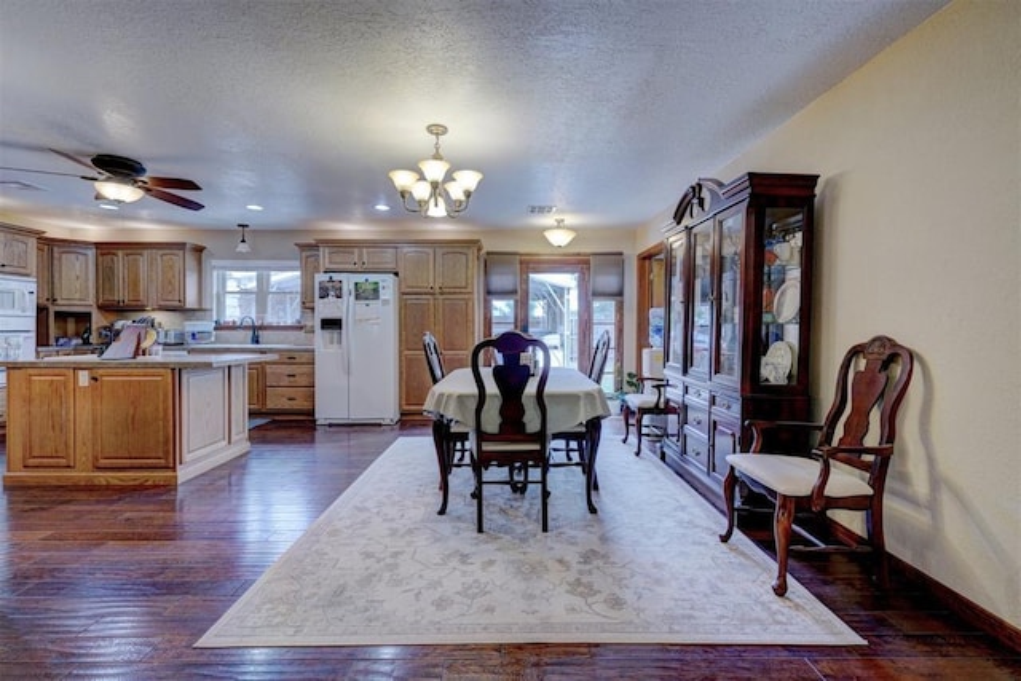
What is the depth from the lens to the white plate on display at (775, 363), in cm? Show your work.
Edges: (779, 340), (779, 385)
Real size across the view ≈ 26.1 cm
Size in the image = 385 - 340 = 45 px
Focal length ≈ 490 px
Distance from the camera = focal length × real size / size in the image = 490 × 26.1 / 45 = 284.2 cm
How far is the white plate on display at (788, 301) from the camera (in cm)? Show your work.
Edges: (787, 279), (787, 322)
Real size across the view ≈ 25.4 cm
Size in the image = 322 - 279 = 43 px
Distance from the camera = focal length × real size / size in the image = 490 × 25.4 / 43 = 289.4 cm
